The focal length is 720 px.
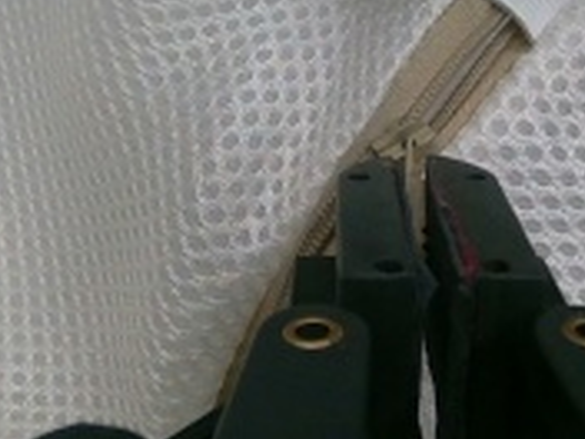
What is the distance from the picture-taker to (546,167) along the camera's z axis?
11.6cm

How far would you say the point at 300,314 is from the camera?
7.7 centimetres

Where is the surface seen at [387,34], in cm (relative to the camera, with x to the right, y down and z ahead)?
(1.8, -3.5, 13.6)

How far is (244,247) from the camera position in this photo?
0.135m

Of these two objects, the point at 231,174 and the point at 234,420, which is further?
the point at 231,174

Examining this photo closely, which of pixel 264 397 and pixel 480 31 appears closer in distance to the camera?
pixel 264 397

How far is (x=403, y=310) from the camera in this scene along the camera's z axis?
81mm

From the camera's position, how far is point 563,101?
0.421 ft

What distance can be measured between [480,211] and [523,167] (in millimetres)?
28

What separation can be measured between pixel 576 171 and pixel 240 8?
7.3 centimetres

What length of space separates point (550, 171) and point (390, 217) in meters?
0.038

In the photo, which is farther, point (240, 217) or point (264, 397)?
point (240, 217)

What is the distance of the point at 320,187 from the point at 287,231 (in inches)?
0.40

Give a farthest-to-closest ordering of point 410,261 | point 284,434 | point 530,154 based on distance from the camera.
point 530,154 > point 410,261 > point 284,434

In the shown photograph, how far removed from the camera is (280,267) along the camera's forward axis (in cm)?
13.2

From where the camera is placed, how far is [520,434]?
8.0 centimetres

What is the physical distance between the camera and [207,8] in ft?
0.485

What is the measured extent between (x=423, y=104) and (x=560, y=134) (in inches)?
0.96

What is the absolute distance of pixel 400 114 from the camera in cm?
13.0

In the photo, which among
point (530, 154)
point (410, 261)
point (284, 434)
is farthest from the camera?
point (530, 154)

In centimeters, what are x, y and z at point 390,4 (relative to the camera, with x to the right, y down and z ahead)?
(1.9, -4.1, 13.6)

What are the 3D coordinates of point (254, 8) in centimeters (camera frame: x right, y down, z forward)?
(-0.7, -4.2, 14.4)
